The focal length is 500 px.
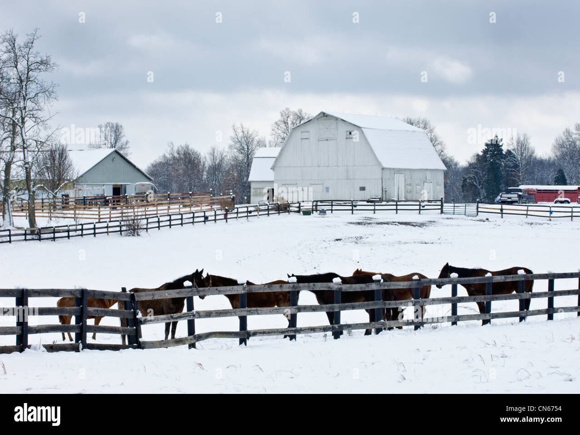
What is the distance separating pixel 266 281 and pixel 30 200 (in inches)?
828

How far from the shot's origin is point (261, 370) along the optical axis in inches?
278

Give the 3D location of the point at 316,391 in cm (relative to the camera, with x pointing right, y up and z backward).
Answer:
(33, -210, -611)

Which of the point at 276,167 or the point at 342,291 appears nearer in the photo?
the point at 342,291

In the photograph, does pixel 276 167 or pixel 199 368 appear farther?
pixel 276 167

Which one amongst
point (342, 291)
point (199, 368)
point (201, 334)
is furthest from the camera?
point (342, 291)

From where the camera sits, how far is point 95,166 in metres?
55.6

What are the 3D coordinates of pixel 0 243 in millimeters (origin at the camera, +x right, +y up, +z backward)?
(-15777, -1392, -27405)

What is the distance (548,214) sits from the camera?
130 feet

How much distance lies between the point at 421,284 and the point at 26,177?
30.1 meters

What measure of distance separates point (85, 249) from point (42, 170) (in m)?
10.6

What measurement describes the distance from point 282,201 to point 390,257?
21.4m

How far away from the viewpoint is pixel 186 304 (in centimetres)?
866

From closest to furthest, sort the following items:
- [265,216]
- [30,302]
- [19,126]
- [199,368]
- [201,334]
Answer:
1. [199,368]
2. [201,334]
3. [30,302]
4. [19,126]
5. [265,216]

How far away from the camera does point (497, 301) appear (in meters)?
16.9

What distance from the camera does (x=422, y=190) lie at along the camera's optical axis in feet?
153

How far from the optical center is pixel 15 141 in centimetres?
3302

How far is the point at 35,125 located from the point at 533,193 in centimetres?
5302

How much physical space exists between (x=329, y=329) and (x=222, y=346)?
1994 millimetres

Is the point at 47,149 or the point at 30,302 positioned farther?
the point at 47,149

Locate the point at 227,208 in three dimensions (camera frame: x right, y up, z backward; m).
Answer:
(-4.47, 0.62, -36.29)

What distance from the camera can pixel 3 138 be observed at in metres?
32.0

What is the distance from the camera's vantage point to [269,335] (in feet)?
30.4
